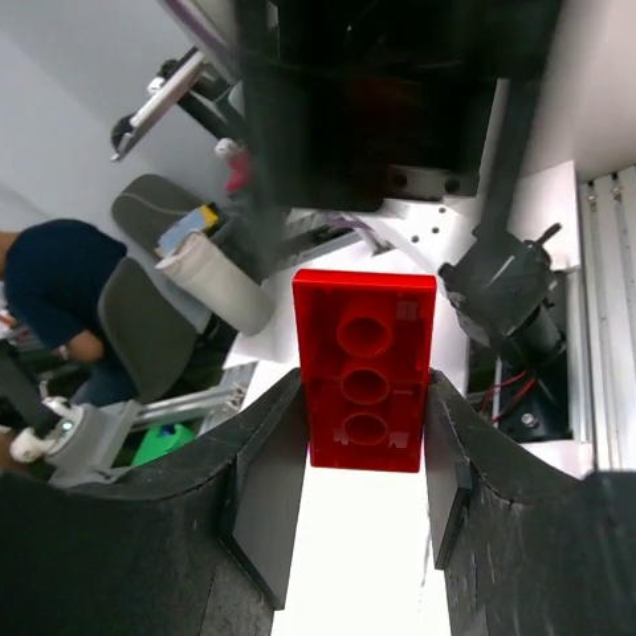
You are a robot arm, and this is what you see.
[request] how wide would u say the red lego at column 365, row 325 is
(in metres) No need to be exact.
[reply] 0.03
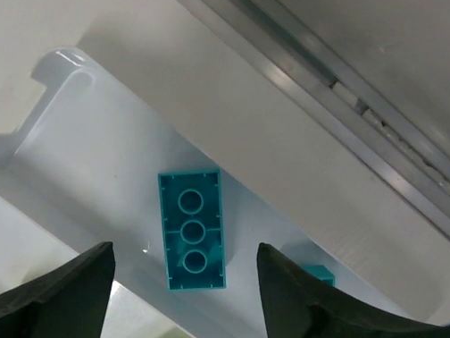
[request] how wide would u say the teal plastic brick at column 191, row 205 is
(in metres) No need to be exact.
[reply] 0.03
